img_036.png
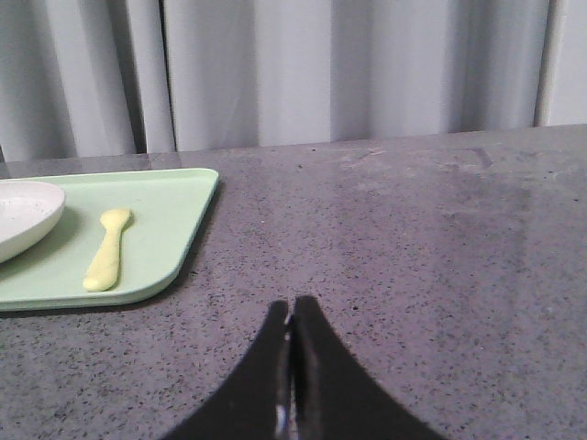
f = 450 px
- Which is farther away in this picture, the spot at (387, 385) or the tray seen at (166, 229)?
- the tray seen at (166, 229)
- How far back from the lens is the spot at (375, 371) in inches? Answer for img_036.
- 9.2 inches
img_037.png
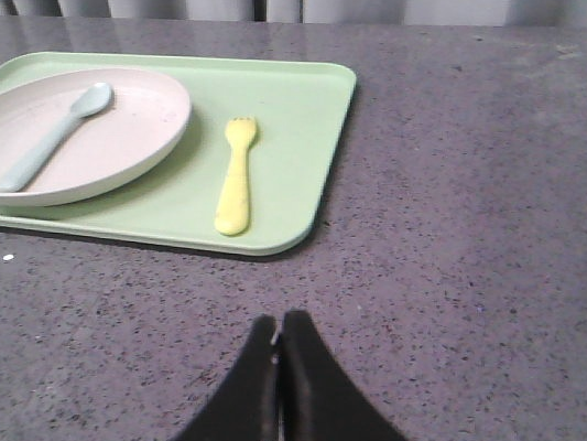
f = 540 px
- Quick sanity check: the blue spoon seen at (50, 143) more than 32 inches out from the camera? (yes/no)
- no
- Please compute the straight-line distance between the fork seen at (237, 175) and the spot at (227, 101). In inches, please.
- 5.0 inches
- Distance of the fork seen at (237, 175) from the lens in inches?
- 15.8 inches
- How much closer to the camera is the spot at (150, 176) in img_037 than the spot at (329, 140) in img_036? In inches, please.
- 10.0 inches
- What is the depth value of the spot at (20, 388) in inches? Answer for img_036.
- 9.4 inches
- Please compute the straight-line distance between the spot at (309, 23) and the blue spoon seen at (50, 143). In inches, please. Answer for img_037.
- 13.5 inches
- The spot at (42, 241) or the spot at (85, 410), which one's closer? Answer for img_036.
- the spot at (85, 410)
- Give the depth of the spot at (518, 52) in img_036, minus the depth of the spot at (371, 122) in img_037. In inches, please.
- 6.3 inches
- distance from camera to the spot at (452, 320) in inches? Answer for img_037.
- 11.8 inches
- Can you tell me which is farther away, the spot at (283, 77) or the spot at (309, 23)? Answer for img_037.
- the spot at (309, 23)
